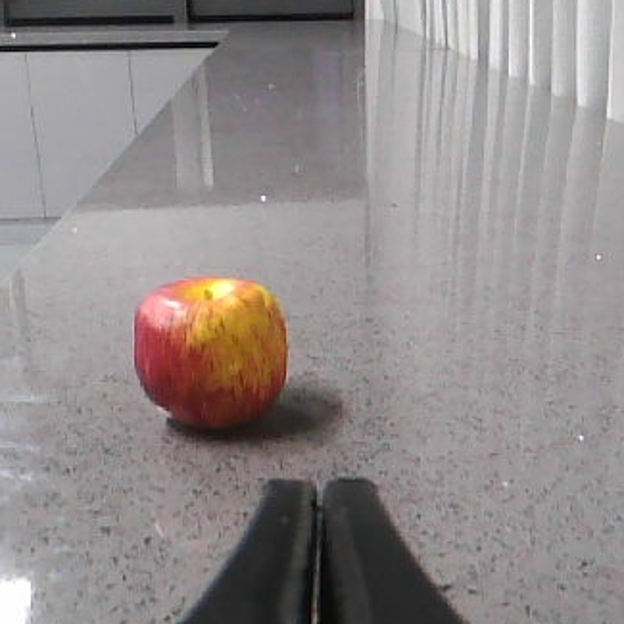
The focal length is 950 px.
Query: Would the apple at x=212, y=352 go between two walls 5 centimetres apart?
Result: no
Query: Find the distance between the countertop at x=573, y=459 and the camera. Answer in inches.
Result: Approximately 16.0 inches.
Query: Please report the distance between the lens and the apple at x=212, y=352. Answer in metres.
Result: It's 0.418 metres away.
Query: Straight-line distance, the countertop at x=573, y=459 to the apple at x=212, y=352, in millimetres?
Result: Roughly 163 millimetres in a straight line.
